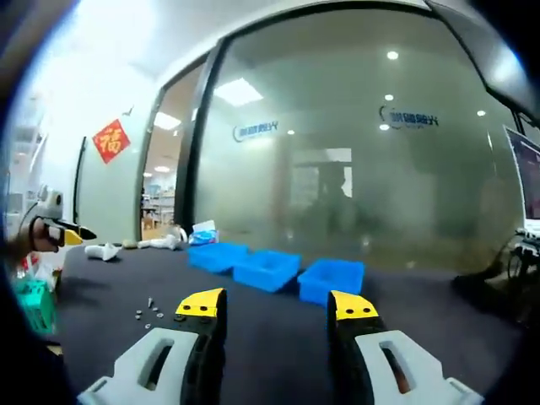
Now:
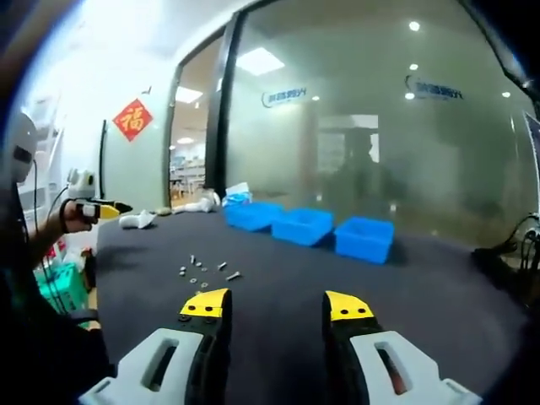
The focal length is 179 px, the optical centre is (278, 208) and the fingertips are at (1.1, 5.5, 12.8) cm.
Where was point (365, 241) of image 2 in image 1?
[332, 285]
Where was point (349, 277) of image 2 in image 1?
[315, 321]
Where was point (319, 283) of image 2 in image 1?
[286, 327]
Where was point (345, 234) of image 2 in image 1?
[310, 280]
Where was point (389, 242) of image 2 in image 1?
[359, 283]
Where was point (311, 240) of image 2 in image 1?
[274, 285]
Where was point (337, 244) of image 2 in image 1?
[301, 291]
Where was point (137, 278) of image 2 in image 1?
[97, 316]
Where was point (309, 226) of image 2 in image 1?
[272, 271]
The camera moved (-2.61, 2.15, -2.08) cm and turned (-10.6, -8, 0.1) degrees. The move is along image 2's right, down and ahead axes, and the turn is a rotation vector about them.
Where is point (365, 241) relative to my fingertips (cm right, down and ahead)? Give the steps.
In image 1: (332, 285)
Lens distortion: too large to triangulate
Depth ≈ 30.9 cm
Right of the camera ≈ 16.5 cm
Down from the camera ≈ 6.4 cm
From the fingertips = (right, down, depth) - fingertips = (16.5, 6.4, 30.9) - (1.1, 5.5, 12.8) = (15.4, 0.9, 18.1) cm
If I closed now, would that point be between the fingertips? no
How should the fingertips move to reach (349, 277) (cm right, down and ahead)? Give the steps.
In image 1: (315, 321)
Lens distortion: too large to triangulate
Depth ≈ 26.3 cm
Right of the camera ≈ 11.6 cm
Down from the camera ≈ 11.4 cm
From the fingertips = (right, down, depth) - fingertips = (11.6, 11.4, 26.3) - (1.1, 5.5, 12.8) = (10.5, 5.9, 13.5) cm
If I closed now, would that point be between the fingertips? no
